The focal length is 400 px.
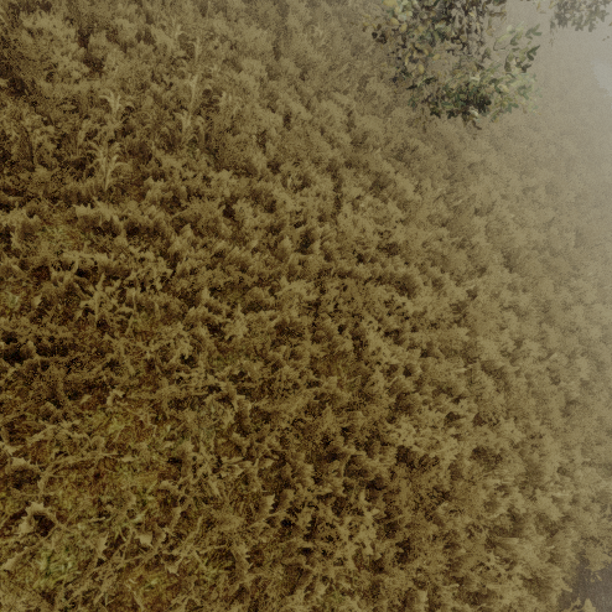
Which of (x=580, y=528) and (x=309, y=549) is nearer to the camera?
(x=309, y=549)

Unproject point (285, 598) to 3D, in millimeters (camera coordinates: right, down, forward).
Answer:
(-196, 3129, 4318)

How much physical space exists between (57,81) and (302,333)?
15.4 feet

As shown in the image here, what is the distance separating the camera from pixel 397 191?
7.89m

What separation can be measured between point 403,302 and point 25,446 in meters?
5.61

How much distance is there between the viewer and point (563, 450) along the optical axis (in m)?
7.17

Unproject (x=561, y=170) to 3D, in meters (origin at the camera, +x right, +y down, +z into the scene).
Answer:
(8.86, -4.69, 12.85)

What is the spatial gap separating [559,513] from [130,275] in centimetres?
715

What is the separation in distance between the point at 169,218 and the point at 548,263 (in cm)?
954

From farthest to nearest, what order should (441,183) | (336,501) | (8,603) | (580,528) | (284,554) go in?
(441,183) > (580,528) > (336,501) > (284,554) > (8,603)

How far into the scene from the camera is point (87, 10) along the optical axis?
20.3 ft

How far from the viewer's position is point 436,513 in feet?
18.0

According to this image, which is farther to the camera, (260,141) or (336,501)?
(260,141)

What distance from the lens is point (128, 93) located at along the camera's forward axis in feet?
19.8

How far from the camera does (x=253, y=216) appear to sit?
6055 millimetres

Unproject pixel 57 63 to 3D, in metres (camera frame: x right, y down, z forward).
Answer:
(-3.43, -3.39, 5.85)

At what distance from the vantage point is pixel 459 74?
667 cm

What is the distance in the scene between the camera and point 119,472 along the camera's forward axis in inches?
167

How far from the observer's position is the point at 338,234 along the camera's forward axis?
260 inches

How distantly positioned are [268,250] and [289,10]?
21.2 feet

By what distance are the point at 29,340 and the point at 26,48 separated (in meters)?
3.77

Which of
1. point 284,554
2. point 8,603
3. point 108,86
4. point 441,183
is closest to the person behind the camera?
point 8,603
